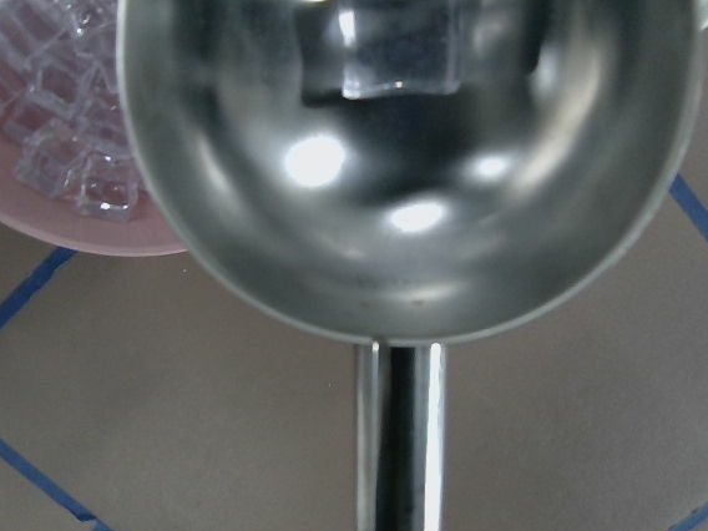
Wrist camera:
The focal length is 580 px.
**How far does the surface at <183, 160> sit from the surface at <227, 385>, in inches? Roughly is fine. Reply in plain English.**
Taking depth into account, the surface at <227, 385> and the surface at <183, 160> are 10in apart.

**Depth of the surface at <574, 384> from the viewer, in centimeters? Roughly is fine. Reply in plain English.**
The surface at <574, 384> lies at roughly 35cm from the camera.

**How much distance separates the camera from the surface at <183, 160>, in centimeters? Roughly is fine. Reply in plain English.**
Seen from the camera, the surface at <183, 160> lies at a depth of 12cm.

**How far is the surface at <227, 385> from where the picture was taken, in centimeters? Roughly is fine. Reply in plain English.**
In this image, the depth of the surface at <227, 385> is roughly 34cm.

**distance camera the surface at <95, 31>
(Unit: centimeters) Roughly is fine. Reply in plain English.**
Looking through the camera, the surface at <95, 31> is about 23cm away.

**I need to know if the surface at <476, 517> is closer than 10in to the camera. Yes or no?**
no

